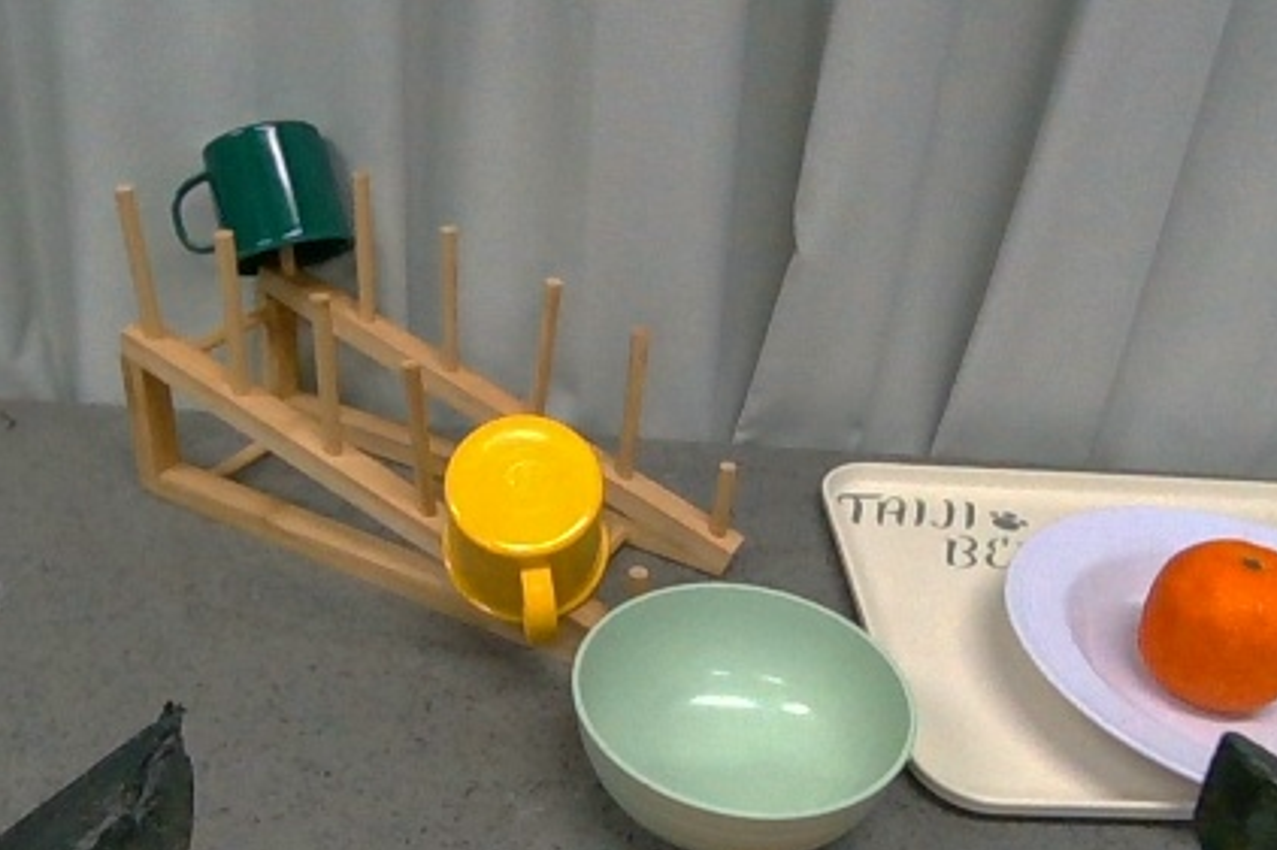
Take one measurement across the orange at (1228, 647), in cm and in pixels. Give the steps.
Real size: about 7.9 cm
Opposite edges: (1228, 539), (1228, 712)
Apparent size = 712 - 539 = 173 px
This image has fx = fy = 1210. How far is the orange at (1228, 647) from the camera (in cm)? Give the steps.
Depth = focal length * real size / apparent size = 1210 * 7.9 / 173 = 55.3 cm
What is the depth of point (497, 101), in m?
0.659
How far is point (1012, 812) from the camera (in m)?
0.506
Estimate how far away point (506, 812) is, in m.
0.498
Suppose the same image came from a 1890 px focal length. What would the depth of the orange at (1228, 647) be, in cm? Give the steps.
Depth = focal length * real size / apparent size = 1890 * 7.9 / 173 = 86.3 cm
